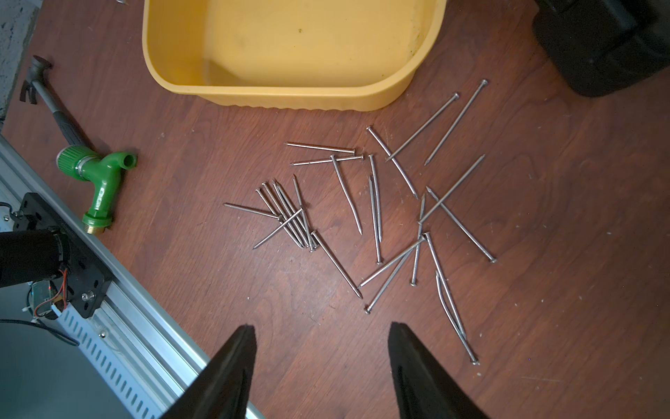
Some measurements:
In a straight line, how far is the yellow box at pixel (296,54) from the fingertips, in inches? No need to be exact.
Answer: 9
